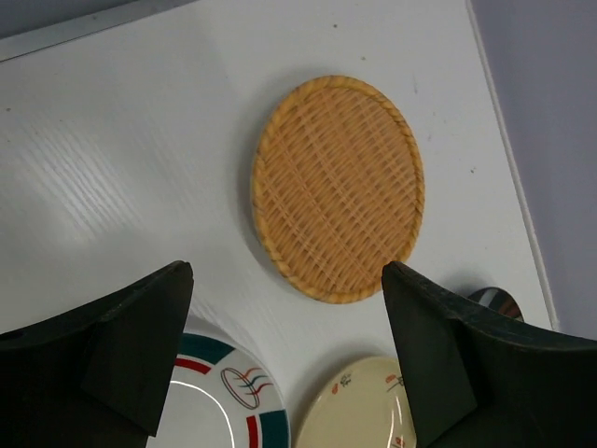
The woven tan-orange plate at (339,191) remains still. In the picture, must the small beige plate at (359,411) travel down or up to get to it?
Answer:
Up.
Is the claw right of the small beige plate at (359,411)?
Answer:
No.
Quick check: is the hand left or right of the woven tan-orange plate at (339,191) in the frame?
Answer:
Left.
